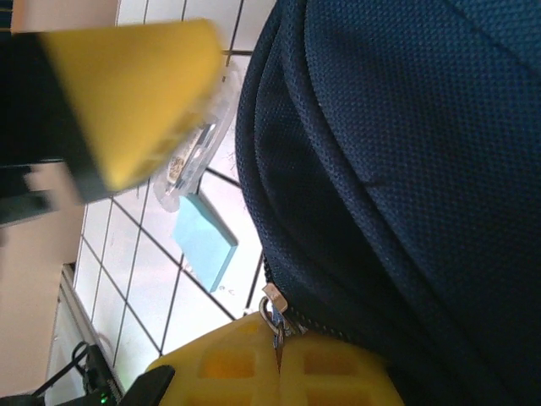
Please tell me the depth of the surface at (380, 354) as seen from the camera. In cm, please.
6.5
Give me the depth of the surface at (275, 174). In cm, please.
7.7
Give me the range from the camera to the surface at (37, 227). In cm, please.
55.2
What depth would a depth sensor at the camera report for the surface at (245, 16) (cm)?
26.7
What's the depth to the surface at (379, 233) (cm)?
6.2
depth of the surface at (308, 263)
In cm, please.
6.8
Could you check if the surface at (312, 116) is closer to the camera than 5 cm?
No.
